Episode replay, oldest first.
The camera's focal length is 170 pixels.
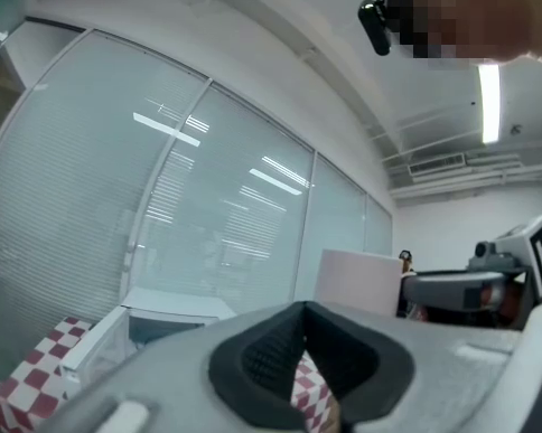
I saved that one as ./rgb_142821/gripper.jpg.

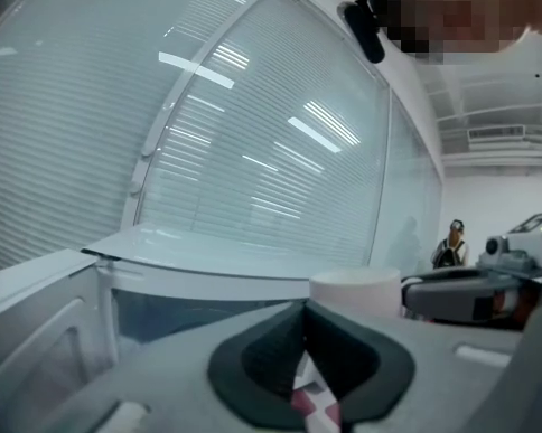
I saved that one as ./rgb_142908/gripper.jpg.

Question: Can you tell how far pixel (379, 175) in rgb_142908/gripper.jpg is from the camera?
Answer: 94 cm from the camera.

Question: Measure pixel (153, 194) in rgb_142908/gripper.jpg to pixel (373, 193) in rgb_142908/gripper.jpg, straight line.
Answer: Close to 107 cm.

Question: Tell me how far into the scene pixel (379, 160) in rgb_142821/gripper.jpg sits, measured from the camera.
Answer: It's 260 cm away.

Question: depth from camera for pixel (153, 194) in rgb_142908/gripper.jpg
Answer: About 43 cm.

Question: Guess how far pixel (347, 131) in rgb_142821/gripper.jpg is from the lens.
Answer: 210 cm.

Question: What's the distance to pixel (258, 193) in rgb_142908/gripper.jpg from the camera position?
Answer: Roughly 58 cm from the viewpoint.

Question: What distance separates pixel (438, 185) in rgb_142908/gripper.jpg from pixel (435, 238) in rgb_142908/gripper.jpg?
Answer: I'd say 86 cm.

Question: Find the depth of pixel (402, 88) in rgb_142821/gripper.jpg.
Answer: Approximately 150 cm.

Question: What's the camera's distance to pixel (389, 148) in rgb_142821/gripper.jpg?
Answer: It's about 251 cm away.

